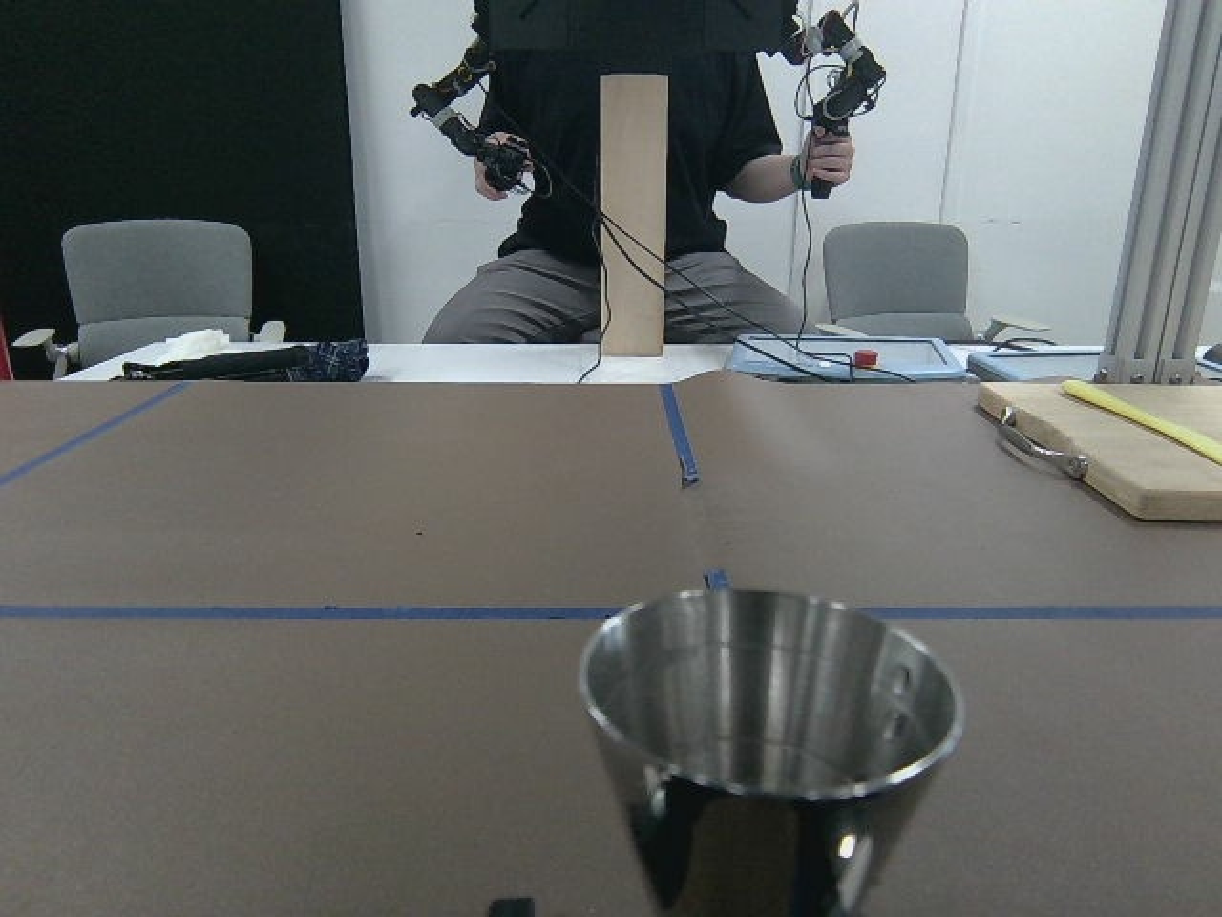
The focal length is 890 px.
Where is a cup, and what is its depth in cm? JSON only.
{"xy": [774, 734], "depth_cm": 13.6}
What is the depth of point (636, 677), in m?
0.132
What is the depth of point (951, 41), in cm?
241.3
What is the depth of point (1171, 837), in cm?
24.8
